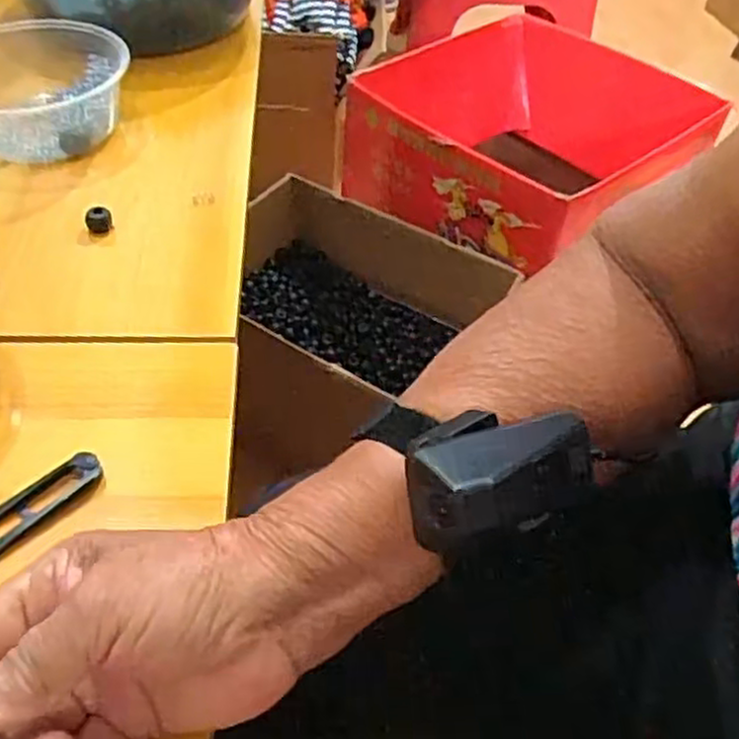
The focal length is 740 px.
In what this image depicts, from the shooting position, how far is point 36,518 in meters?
0.33

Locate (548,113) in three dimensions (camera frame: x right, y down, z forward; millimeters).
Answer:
(271, -391, 1138)

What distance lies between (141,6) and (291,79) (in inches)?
24.16

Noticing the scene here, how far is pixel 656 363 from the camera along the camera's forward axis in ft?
0.98

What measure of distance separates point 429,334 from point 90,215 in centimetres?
58.8

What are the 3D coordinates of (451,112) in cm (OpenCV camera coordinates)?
(12.3, -39.0, 112.2)

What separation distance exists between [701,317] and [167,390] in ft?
0.85

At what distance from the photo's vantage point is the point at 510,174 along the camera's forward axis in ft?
2.73

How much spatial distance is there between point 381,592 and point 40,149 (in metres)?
0.43

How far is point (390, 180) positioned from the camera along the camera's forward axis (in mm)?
948

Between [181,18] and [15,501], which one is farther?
[181,18]

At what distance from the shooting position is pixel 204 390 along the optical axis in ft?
1.31

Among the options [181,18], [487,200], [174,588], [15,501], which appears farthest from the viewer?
[487,200]

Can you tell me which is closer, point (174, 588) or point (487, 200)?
point (174, 588)

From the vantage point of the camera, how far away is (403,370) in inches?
38.02

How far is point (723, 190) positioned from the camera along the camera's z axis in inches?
10.38

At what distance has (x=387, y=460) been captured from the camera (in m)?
0.28

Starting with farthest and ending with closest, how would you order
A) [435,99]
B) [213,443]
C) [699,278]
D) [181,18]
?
[435,99] > [181,18] > [213,443] > [699,278]

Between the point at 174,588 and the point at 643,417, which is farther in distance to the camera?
the point at 643,417

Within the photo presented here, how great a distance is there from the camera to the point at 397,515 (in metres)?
0.27

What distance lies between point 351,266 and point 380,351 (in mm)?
132

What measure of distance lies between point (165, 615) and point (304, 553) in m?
0.05

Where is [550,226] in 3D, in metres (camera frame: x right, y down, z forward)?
(0.198, -0.158, 0.830)
